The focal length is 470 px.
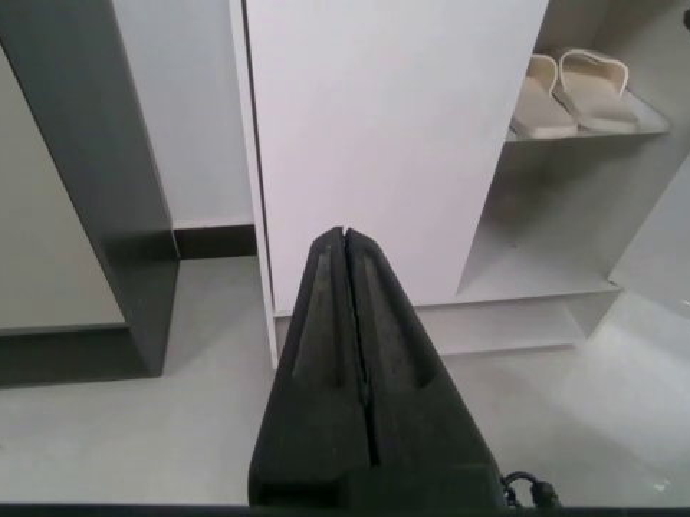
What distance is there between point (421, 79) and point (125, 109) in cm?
42.6

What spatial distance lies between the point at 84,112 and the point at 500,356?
703 millimetres

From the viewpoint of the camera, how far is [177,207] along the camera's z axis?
85.9 centimetres

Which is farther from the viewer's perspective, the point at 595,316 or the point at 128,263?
the point at 595,316

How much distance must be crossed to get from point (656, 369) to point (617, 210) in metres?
0.283

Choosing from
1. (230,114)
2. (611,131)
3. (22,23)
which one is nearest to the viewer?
(22,23)

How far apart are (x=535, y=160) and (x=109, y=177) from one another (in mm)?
707

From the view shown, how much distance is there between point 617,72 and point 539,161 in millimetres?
247

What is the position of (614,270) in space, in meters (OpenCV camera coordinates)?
(0.379, 0.018, 0.707)

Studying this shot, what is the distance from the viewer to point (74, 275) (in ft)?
1.780

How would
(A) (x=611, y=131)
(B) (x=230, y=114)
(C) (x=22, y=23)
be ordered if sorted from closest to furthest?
(C) (x=22, y=23) < (A) (x=611, y=131) < (B) (x=230, y=114)

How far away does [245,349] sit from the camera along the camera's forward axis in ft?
2.613

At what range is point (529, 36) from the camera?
0.431 meters

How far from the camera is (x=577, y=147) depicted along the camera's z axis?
0.796 metres

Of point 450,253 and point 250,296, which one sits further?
point 250,296

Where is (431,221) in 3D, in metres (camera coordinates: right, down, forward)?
(0.101, -0.043, 0.573)

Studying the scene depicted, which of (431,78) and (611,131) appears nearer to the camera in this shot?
(431,78)

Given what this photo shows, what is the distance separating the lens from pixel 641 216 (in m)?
0.664

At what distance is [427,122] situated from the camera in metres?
0.473

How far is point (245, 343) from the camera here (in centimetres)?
80.3

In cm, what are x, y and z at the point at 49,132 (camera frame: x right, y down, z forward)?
(-27.4, -11.7, 42.1)

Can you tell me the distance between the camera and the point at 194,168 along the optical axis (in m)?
0.807

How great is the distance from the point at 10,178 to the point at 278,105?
0.892 feet
